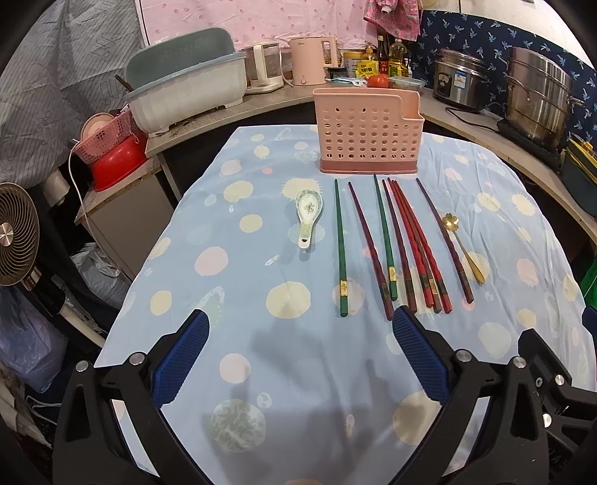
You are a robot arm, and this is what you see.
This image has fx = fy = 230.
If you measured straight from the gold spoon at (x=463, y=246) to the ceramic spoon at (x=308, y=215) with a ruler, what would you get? about 0.222 m
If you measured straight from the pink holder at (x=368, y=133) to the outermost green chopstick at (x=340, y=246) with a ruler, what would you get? about 0.199 m
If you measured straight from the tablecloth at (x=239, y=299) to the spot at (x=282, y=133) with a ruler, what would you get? about 0.436 m
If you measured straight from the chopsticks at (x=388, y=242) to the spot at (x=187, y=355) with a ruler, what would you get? about 0.247 m
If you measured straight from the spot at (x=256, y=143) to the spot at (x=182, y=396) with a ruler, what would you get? about 0.507 m
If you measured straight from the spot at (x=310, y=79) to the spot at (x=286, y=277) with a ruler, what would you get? about 0.884 m
